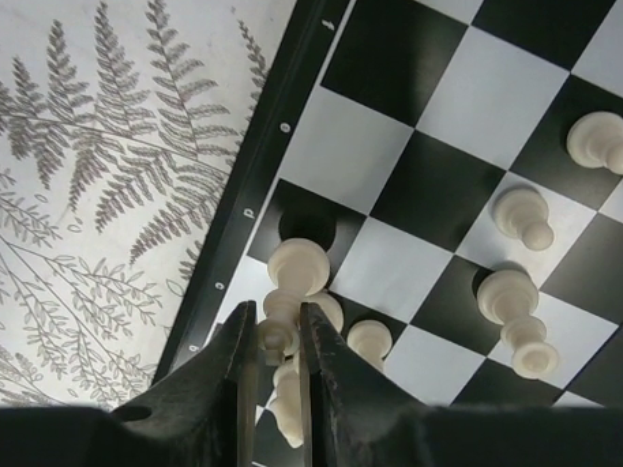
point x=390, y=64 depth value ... 15.7 centimetres.
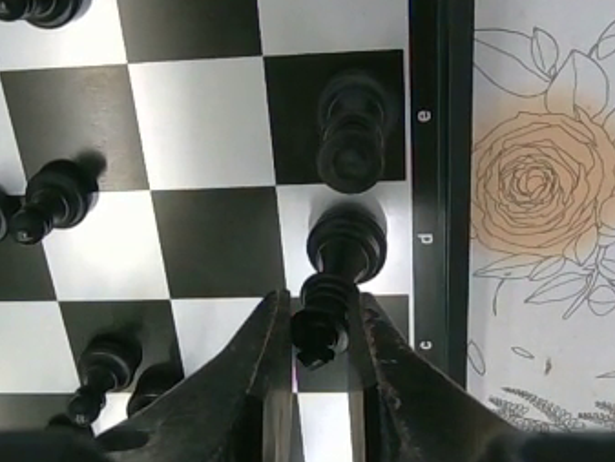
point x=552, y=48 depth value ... 17.0 centimetres.
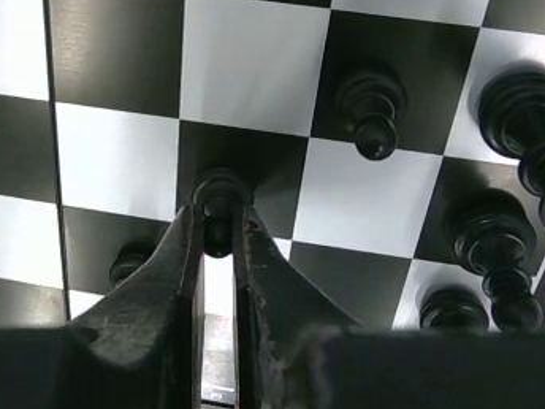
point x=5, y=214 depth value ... 17.1 centimetres.
